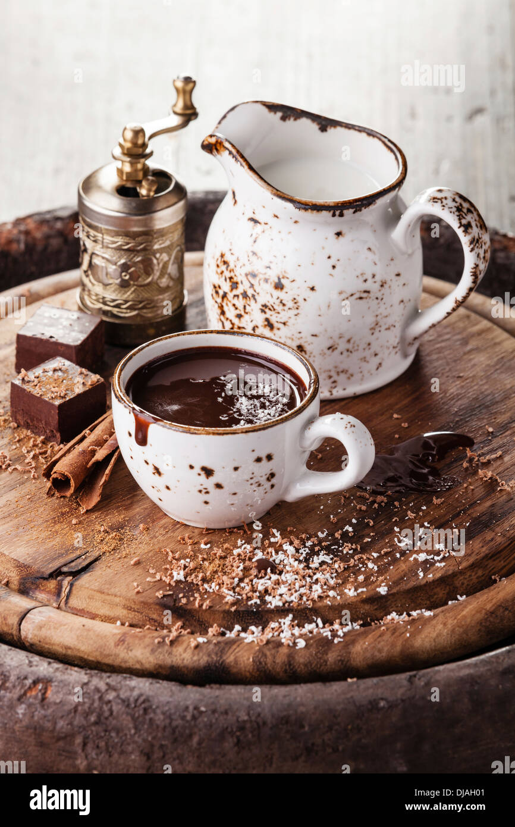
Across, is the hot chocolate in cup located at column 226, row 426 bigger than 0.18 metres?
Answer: no
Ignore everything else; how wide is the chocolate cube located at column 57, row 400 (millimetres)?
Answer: 37 millimetres
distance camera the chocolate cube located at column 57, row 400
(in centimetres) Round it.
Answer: 60 centimetres
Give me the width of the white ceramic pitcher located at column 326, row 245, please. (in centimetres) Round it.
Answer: 14 centimetres
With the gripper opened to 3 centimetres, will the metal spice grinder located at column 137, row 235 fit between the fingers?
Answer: no
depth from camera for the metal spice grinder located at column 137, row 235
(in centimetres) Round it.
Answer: 65 centimetres
